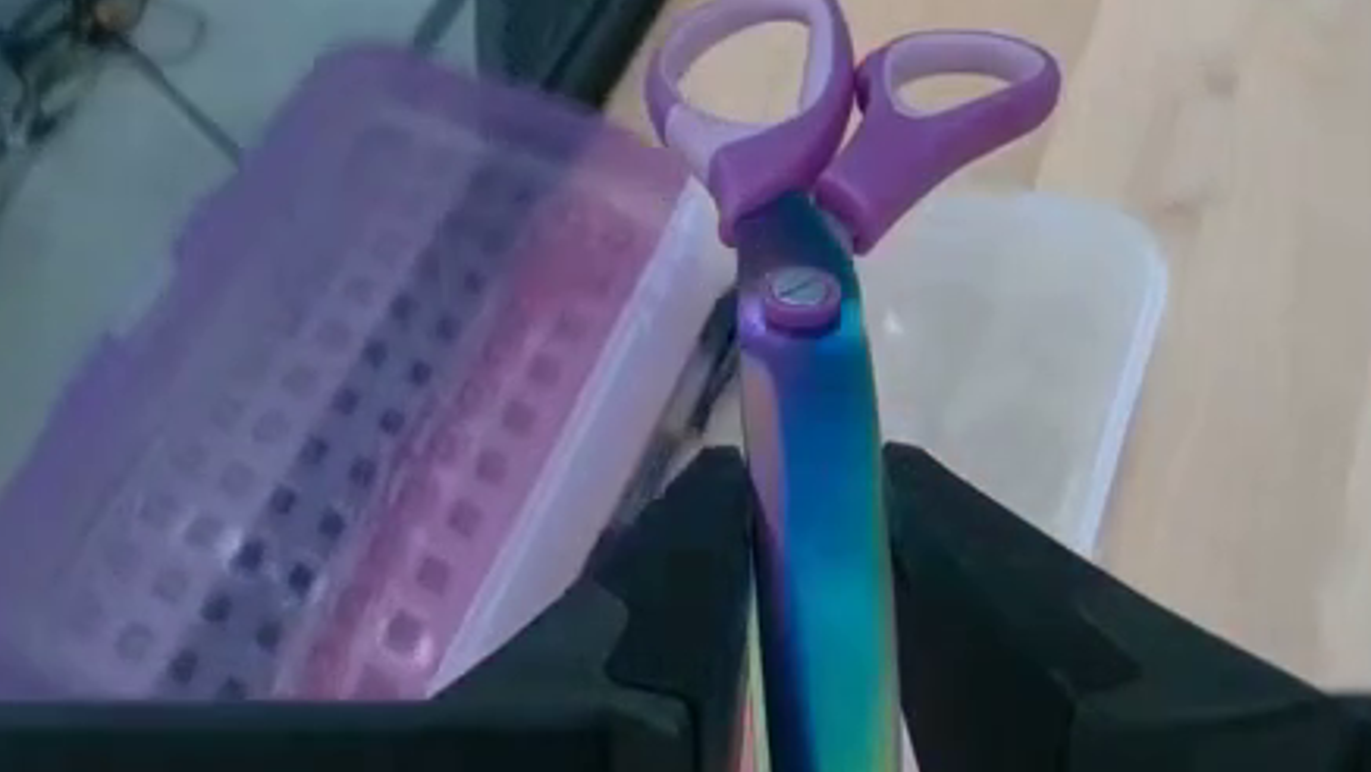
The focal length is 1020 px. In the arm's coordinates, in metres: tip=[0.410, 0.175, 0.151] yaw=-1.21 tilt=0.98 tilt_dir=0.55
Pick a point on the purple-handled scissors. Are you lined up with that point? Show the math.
Purple-handled scissors: pixel (817, 312)
Where the gripper would land if lowered straight down: (817, 495)
Offset right in the picture ≈ 0.002 m
Offset up in the picture ≈ 0.020 m
Picture right, in the arm's axes = (cos(yaw), sin(yaw)) = (cos(-1.21), sin(-1.21)) = (0.353, -0.936)
Picture up, in the arm's axes = (-sin(yaw), cos(yaw)) = (0.936, 0.353)
Move = offset right · picture right + offset up · picture up = 0.002 · (0.353, -0.936) + 0.020 · (0.936, 0.353) = (0.019, 0.005) m
Target = tip + move = (0.410, 0.175) + (0.019, 0.005) = (0.429, 0.180) m
Distance to move = √(0.019² + 0.005²) = 0.01965 m
Lined up (within 0.02 m)? 0.01965 < 0.02, so yes
